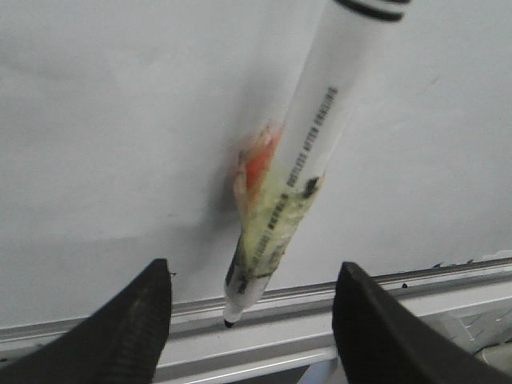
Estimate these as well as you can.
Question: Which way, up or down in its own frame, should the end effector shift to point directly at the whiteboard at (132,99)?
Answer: up

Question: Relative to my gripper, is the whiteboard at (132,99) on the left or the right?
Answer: left

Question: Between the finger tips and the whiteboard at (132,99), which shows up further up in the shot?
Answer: the whiteboard at (132,99)

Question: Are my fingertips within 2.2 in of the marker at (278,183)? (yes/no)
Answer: yes

